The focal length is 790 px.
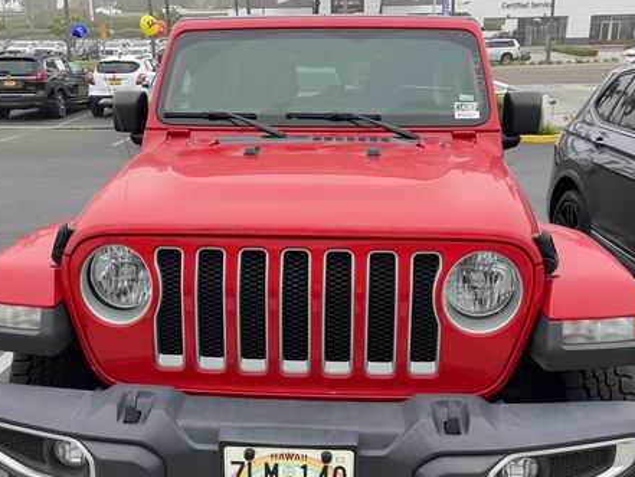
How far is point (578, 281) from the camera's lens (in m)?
2.42

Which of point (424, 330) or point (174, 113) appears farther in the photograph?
point (174, 113)

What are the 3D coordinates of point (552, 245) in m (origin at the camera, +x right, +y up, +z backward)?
(0.72, -0.02, -2.42)

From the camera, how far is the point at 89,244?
235 centimetres

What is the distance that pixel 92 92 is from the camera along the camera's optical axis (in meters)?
20.2

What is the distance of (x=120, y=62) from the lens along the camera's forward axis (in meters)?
20.1

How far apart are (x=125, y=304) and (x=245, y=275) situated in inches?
15.5

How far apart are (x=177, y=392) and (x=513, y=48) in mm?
46882

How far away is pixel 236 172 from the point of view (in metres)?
2.76

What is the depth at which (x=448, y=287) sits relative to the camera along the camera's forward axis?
7.68ft

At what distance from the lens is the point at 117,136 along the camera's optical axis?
16746mm

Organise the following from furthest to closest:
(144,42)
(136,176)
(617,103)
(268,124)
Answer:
(144,42), (617,103), (268,124), (136,176)

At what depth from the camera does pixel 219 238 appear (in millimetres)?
2307

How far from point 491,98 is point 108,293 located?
82.6 inches

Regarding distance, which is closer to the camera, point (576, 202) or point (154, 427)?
point (154, 427)

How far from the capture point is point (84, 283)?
2.41m

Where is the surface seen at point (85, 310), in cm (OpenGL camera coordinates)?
(-72, -22, -243)

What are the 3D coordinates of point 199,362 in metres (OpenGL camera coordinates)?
(-0.37, -0.38, -2.42)

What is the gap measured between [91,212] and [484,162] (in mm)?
1563

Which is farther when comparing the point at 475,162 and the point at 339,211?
the point at 475,162

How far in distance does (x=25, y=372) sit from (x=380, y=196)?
133 cm

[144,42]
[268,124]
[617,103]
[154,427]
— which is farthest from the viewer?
[144,42]

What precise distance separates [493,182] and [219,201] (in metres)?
1.00
